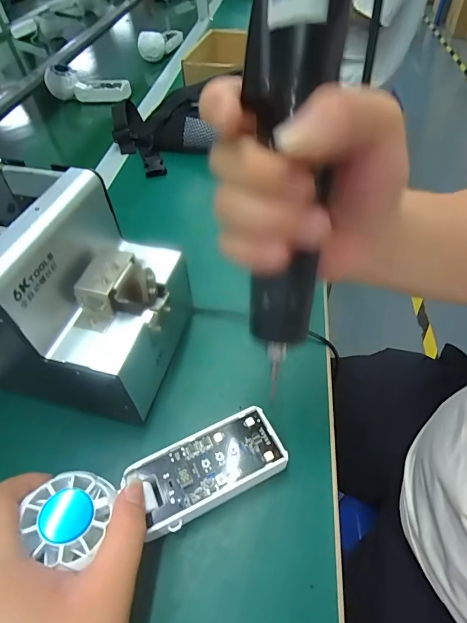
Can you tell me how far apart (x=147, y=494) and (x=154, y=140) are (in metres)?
0.507

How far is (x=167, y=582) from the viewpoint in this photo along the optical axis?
0.729ft

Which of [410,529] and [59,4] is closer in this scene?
[410,529]

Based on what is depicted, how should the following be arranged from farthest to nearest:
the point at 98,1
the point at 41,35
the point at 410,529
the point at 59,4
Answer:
1. the point at 98,1
2. the point at 59,4
3. the point at 41,35
4. the point at 410,529

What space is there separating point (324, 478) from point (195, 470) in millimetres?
101

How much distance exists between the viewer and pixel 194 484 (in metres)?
0.240

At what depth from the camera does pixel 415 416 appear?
499 mm

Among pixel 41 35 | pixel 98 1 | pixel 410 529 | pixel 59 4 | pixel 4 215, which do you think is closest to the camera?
pixel 4 215

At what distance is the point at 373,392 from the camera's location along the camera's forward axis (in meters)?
0.536

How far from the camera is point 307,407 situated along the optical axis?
311 millimetres

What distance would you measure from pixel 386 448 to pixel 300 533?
0.967ft

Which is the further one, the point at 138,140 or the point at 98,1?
the point at 98,1

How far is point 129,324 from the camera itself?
26.1 centimetres

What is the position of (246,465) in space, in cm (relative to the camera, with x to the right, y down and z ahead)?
(0.9, 10.4, 24.5)

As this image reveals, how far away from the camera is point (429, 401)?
50.7 cm

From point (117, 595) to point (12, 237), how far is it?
204 mm

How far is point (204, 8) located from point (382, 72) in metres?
0.593

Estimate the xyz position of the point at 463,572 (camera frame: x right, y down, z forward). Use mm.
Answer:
(185, 210, 292)

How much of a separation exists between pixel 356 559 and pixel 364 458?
0.123 meters

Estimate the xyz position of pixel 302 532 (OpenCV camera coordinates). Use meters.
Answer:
(0.047, 0.152, 0.249)

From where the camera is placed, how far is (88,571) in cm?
18.7

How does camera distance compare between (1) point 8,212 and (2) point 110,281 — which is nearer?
(2) point 110,281

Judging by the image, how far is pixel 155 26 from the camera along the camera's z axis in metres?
1.514
